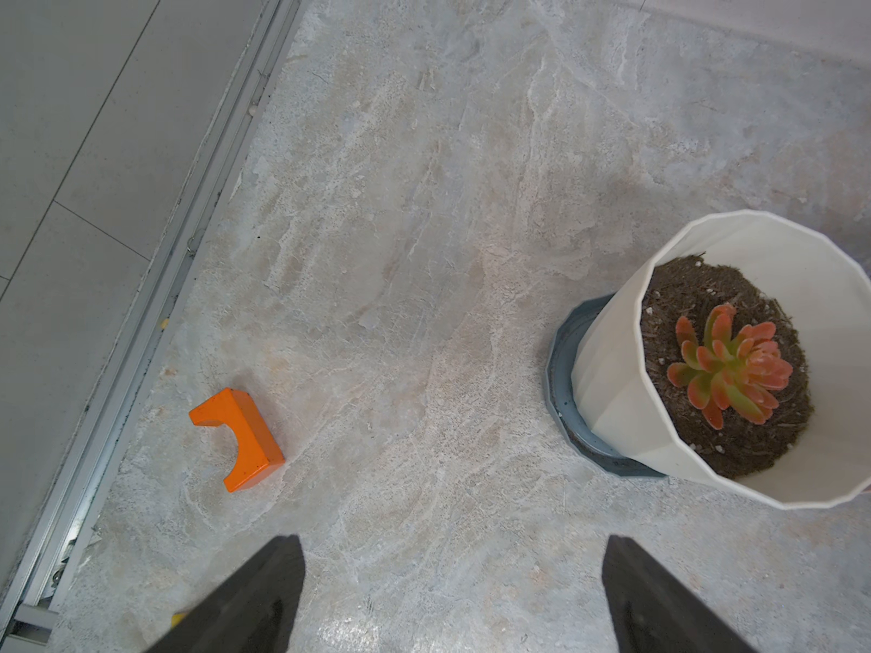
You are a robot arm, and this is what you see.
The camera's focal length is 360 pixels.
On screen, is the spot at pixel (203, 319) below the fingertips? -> No
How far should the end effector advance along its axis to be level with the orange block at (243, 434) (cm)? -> 13 centimeters
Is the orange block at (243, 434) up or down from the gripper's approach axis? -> Down
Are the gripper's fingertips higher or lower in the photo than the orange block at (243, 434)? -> Lower
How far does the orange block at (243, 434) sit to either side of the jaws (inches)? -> Left: 6 inches
